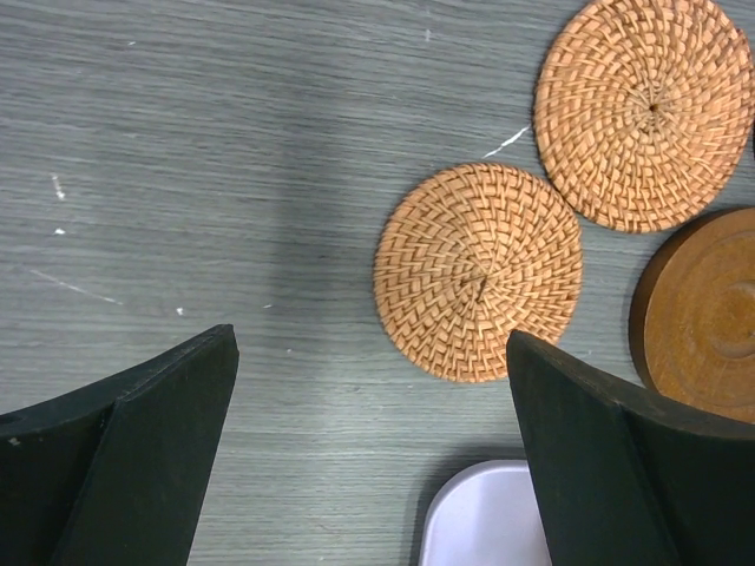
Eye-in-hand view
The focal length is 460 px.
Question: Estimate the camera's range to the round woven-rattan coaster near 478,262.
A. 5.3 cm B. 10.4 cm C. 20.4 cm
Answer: C

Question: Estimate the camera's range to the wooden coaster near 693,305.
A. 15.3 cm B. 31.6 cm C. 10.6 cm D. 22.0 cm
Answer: D

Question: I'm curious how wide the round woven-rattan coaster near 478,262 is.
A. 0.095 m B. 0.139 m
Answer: A

